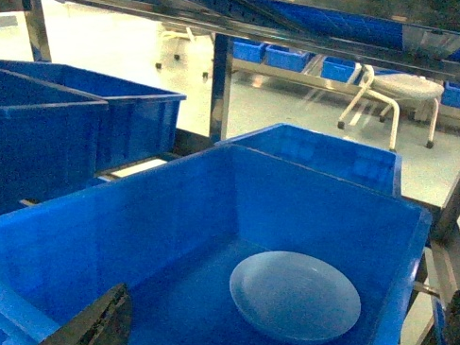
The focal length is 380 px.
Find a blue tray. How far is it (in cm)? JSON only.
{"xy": [373, 167], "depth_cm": 97.2}
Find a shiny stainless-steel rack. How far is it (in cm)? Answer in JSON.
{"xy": [442, 15], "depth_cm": 14.4}
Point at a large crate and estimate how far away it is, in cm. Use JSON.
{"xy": [167, 231], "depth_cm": 52.9}
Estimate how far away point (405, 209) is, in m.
0.52
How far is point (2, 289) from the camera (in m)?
0.25
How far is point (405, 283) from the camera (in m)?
0.34
